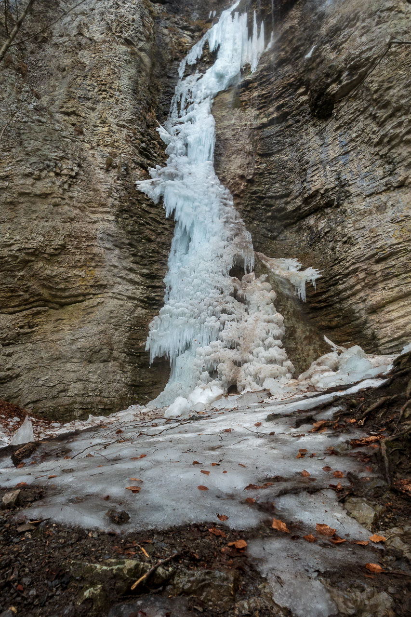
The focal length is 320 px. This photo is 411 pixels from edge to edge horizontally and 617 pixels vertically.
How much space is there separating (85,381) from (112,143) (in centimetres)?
696

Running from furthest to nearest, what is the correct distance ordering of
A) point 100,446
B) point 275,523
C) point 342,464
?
point 100,446, point 342,464, point 275,523

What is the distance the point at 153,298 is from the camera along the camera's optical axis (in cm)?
868

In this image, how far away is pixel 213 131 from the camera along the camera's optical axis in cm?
1195

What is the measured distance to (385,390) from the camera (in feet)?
11.5

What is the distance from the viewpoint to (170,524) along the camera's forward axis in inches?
73.2

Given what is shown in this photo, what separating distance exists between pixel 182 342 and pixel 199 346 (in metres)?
0.44

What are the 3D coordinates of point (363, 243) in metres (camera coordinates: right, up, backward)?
(3.76, 1.55, -7.73)

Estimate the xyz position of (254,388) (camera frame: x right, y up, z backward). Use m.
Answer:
(1.00, -1.63, -6.60)

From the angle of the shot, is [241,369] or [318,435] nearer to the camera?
[318,435]

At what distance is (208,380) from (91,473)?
4.67 m

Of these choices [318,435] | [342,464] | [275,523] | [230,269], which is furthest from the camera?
[230,269]

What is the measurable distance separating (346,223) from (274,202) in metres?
2.71

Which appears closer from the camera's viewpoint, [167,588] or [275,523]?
[167,588]

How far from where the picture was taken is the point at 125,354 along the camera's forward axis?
7840 mm

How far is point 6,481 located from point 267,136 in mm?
11671

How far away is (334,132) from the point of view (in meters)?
9.14

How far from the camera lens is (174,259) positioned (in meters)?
9.39

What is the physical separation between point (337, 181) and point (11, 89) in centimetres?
915

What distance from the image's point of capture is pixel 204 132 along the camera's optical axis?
12.0m

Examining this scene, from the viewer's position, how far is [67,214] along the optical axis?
8.05m

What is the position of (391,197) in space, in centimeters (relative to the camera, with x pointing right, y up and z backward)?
(427, 256, -745)
